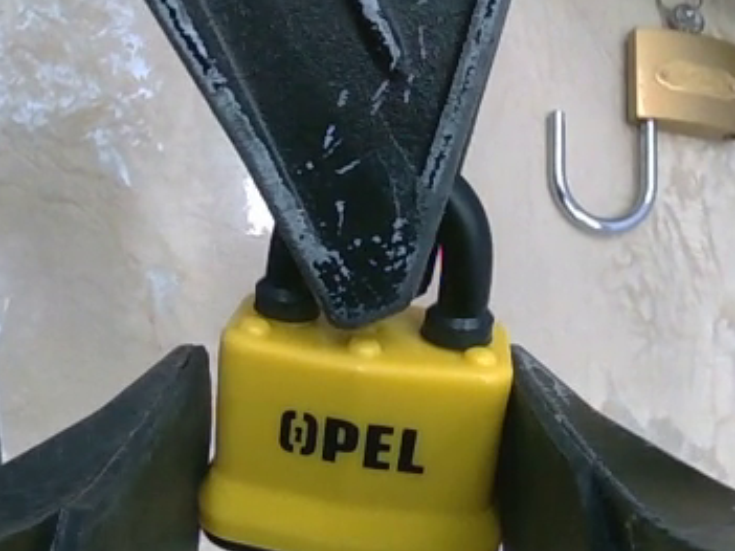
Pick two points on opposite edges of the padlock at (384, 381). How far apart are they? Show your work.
True size ≈ 4.4 cm
Opposite edges: (217, 369), (510, 391)
Size in pixels = √((510 - 217)² + (391 - 369)²) = 294 px
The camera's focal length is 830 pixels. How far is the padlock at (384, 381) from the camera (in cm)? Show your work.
Depth = focal length · true size / size in pixels = 830 · 4.4 / 294 = 12.4 cm
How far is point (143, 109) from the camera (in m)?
0.360
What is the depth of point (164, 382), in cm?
12.1
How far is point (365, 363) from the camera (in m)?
0.123
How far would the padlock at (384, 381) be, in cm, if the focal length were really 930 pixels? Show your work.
Depth = focal length · true size / size in pixels = 930 · 4.4 / 294 = 13.9 cm
